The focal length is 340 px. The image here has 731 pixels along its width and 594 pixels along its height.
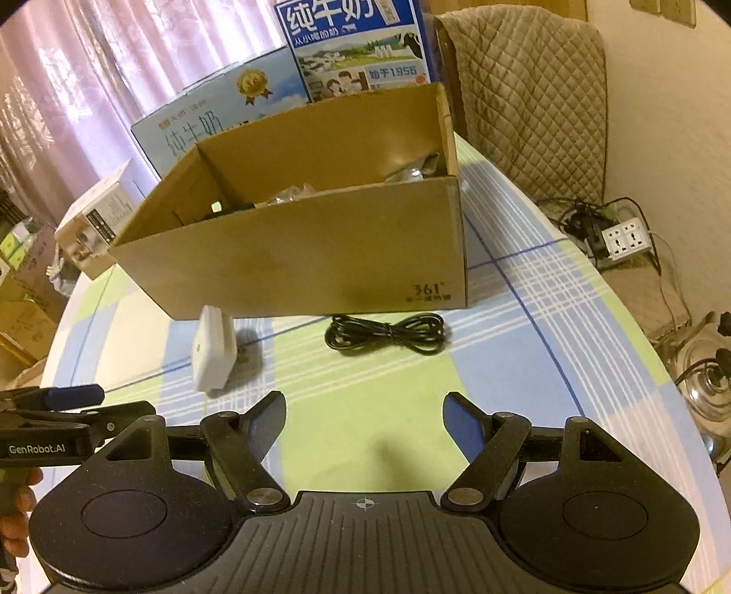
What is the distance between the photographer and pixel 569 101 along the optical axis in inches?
21.27

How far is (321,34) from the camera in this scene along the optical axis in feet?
1.302

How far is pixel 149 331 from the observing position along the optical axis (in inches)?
14.95

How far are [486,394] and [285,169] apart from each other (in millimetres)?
371

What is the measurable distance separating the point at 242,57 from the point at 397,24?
1066mm

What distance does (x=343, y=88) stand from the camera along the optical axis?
47.5cm

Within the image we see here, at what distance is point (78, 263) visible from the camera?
1.579ft

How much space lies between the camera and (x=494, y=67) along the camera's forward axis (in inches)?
19.24

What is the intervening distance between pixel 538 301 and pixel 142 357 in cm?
43.7

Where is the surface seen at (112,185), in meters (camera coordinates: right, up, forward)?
(-0.430, 0.223, 0.432)

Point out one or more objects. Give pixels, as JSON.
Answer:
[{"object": "black cable", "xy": [386, 332]}]

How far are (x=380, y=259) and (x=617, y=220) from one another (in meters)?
0.801

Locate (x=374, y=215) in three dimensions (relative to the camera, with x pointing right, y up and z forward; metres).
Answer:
(0.006, 0.064, 0.211)

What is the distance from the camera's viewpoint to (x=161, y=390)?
31.5cm

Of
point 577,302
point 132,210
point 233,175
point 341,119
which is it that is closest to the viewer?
point 577,302

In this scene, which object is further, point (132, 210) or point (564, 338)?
point (132, 210)

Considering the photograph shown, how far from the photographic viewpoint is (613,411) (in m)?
0.193

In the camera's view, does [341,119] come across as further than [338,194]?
Yes
